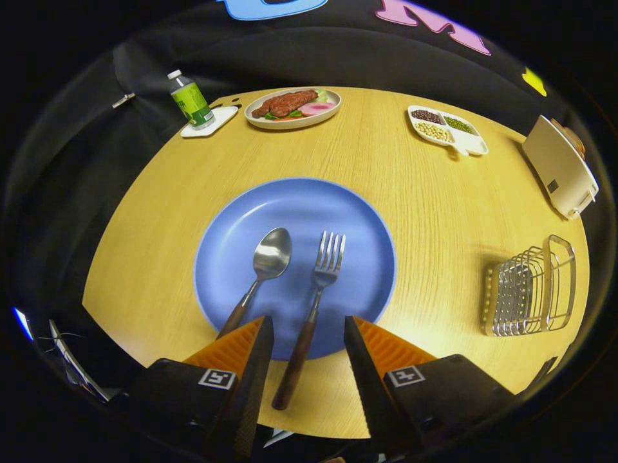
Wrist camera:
(1) is the spoon closer than 100 millimetres to the camera
Reply YES or NO.
Solution: NO
(2) Please tell me the depth of the blue plate located at x=355, y=212 as seen from the camera. (in mm) Just the number.
Solution: 221
(3) Point to a green bottle.
Solution: x=192, y=101
(4) If you measured from the camera, how much farther would pixel x=269, y=190 be than pixel x=371, y=317? (in mm) Just the number.
Solution: 85
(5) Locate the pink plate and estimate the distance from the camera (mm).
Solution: Not in view
